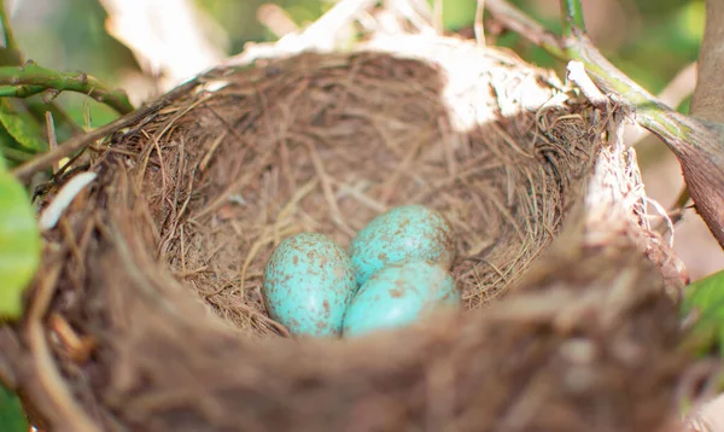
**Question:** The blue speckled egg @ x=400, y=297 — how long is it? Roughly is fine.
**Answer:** 3 cm

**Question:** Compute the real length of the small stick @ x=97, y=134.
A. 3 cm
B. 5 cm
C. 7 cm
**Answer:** B

